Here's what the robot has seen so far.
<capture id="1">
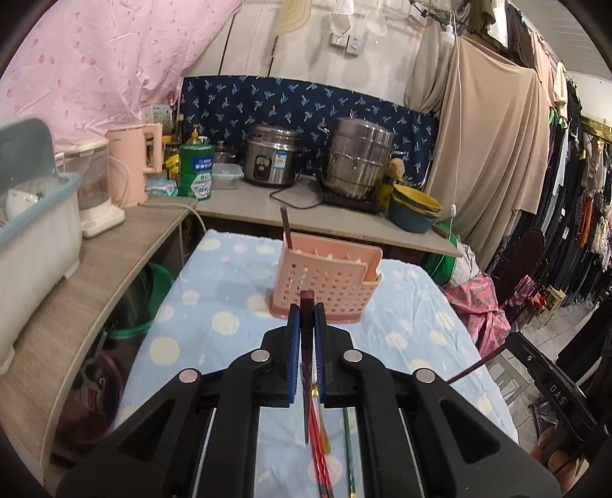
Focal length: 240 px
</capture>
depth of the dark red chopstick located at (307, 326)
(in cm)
11 cm
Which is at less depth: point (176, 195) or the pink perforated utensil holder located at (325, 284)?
the pink perforated utensil holder located at (325, 284)
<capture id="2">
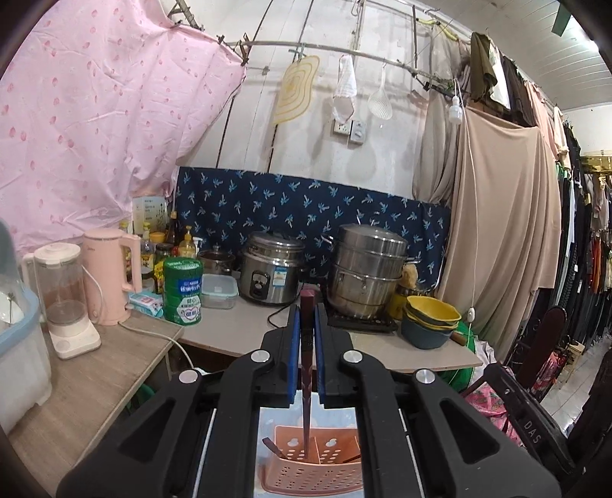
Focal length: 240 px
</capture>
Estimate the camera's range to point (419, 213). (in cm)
111 cm
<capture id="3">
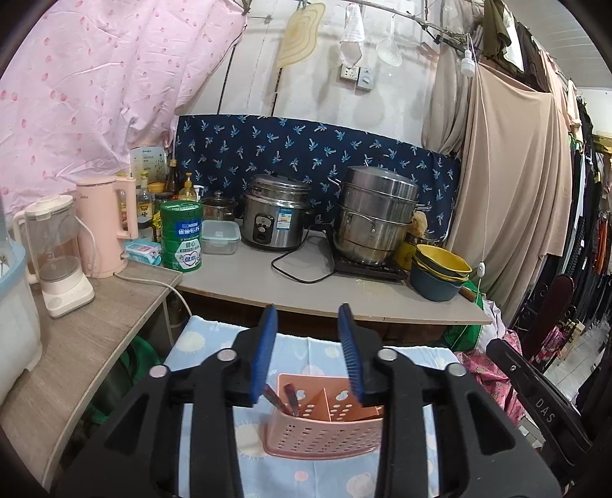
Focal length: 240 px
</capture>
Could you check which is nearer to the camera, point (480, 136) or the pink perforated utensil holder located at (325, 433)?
the pink perforated utensil holder located at (325, 433)
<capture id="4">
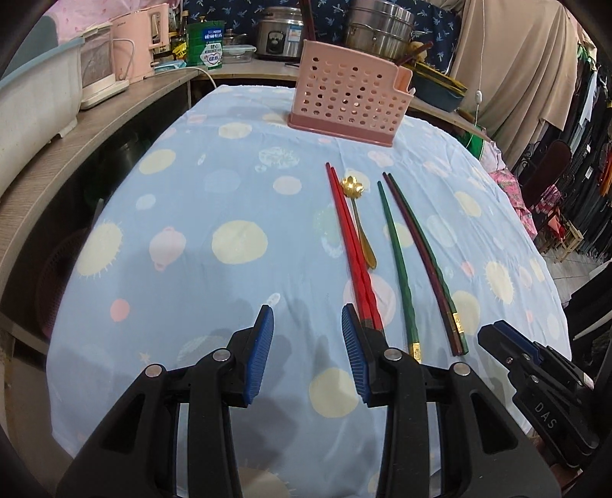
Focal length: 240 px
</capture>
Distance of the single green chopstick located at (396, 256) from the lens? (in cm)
21 cm
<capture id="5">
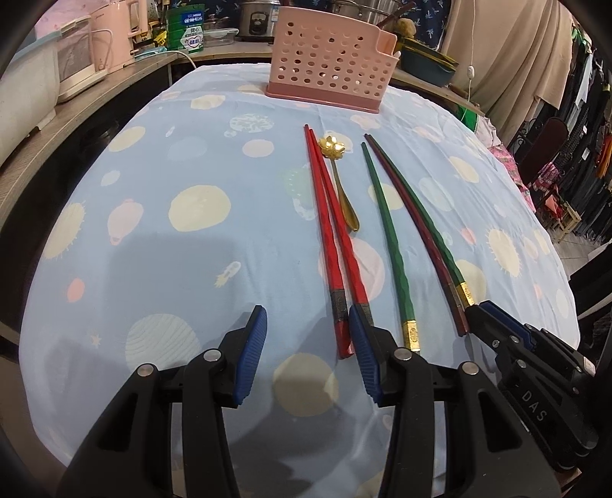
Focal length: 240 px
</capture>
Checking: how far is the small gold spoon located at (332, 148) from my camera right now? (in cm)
21 cm
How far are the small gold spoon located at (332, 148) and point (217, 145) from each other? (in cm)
11 cm
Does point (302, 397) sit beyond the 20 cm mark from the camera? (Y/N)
N
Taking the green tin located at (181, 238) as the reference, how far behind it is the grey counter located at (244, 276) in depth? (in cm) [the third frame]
11 cm
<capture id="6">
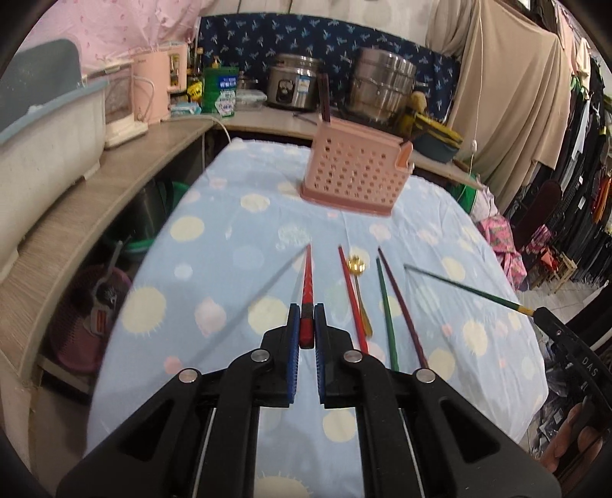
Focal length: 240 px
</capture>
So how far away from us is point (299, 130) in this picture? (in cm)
69 cm
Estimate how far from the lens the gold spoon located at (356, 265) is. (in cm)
32 cm
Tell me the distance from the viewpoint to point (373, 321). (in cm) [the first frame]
47 cm
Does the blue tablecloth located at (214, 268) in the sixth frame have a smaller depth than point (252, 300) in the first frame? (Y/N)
Y
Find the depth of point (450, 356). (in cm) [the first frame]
40 cm
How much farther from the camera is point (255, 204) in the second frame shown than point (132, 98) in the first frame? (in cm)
49 cm
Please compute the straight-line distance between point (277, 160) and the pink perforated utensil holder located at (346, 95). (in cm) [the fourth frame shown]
15 cm
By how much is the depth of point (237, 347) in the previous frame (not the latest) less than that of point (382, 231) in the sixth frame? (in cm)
32 cm
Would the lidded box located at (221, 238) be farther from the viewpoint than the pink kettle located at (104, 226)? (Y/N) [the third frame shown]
Y
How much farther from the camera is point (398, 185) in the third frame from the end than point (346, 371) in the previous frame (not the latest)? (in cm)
17 cm
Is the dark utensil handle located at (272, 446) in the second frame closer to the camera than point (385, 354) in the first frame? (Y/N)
Y
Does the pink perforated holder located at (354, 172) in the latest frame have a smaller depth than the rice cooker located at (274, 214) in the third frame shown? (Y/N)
Y
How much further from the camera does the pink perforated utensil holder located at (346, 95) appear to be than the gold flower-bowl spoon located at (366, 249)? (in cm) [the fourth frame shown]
9 cm
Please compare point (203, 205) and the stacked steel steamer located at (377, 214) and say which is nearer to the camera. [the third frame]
the stacked steel steamer located at (377, 214)
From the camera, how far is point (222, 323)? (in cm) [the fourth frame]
15 cm
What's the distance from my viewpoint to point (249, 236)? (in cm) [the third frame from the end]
20 cm
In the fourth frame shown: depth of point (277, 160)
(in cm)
27 cm
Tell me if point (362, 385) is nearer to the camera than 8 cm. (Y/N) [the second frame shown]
Y
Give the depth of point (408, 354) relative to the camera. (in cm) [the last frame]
24 cm
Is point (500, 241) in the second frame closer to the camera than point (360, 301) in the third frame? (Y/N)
N
